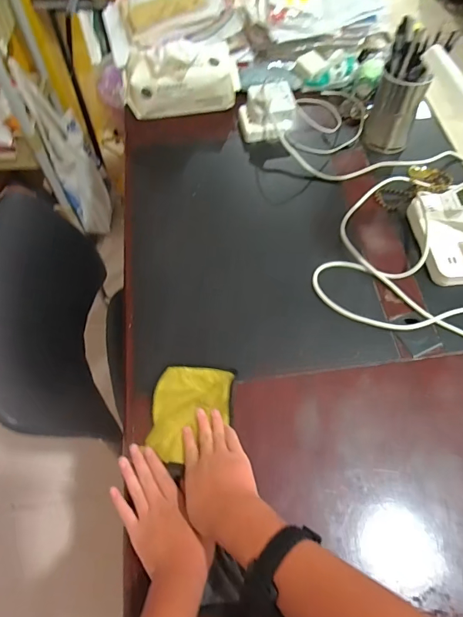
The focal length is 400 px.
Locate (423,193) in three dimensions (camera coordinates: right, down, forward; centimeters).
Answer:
(35.6, -21.3, 73.3)

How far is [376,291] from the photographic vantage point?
666mm

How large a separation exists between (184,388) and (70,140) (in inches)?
43.54

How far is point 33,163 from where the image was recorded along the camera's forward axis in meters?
1.234

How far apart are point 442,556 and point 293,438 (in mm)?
224

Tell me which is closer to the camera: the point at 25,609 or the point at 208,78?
the point at 208,78

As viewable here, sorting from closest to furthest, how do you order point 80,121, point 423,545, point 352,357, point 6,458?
point 423,545, point 352,357, point 6,458, point 80,121

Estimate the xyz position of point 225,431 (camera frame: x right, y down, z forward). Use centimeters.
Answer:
(-0.8, 16.7, 53.7)

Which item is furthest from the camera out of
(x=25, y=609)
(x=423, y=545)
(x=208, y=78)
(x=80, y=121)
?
(x=80, y=121)

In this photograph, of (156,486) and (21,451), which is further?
(21,451)

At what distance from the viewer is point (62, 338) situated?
0.767 meters

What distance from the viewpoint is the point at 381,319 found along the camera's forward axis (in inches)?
25.40

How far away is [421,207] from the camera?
69.2 centimetres

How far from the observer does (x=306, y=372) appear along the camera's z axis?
1.961 ft

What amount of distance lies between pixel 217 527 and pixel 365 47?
1.036m

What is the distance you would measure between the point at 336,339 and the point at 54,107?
49.65 inches

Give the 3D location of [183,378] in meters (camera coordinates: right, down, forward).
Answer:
(-0.073, 0.106, 0.595)

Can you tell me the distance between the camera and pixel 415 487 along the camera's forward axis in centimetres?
52.8

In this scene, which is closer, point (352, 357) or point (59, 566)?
point (352, 357)

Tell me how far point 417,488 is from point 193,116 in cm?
84.4

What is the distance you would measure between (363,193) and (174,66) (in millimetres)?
454

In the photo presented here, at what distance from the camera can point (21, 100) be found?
108.9 cm

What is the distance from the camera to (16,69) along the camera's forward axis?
107.9cm
